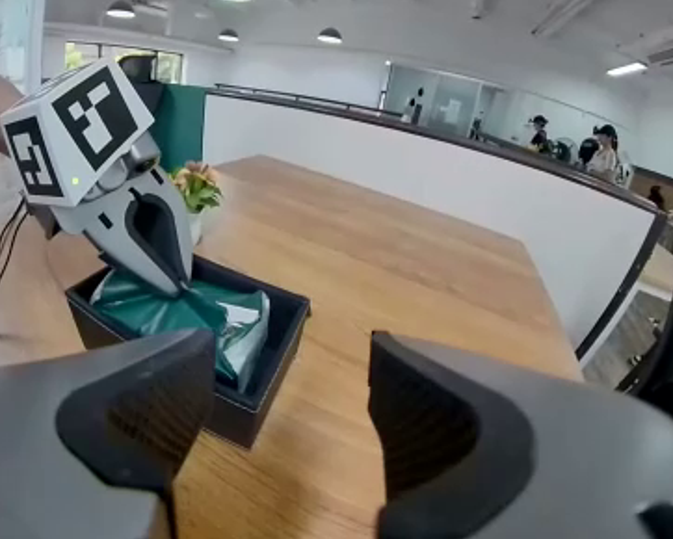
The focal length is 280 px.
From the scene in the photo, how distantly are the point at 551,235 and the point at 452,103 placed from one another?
5.618 m

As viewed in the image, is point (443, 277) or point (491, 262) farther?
point (491, 262)

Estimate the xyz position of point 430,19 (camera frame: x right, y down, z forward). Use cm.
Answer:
(208.8, -481.4, 409.5)

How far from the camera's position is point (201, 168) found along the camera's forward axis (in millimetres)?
416

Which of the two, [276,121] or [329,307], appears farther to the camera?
[276,121]

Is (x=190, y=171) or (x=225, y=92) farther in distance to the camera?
(x=225, y=92)

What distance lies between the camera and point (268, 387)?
218 millimetres

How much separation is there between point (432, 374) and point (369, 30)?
6.640m

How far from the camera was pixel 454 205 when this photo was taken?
36.01 inches

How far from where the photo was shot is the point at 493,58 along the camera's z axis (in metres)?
4.223

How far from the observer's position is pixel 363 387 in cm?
34.0

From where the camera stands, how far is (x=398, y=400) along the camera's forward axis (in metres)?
0.098

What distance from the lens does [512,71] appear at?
4254 millimetres

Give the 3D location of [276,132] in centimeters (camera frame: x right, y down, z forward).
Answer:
(-24.1, -54.7, 101.9)

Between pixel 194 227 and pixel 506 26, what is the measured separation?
6684mm

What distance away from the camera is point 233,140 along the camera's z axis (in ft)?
3.643

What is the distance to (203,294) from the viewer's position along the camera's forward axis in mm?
249

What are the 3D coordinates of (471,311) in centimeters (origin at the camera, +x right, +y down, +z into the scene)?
(24.4, 8.3, 50.9)

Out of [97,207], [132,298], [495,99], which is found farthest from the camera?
[495,99]

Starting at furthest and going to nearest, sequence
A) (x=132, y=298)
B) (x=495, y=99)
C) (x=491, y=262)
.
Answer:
1. (x=495, y=99)
2. (x=491, y=262)
3. (x=132, y=298)

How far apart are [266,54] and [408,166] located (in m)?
6.704

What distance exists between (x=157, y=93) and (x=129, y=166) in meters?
1.509

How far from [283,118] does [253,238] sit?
0.688 m
